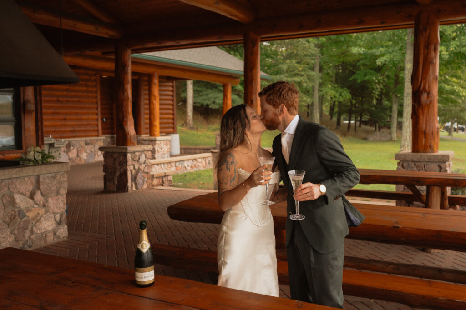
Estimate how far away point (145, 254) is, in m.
1.870
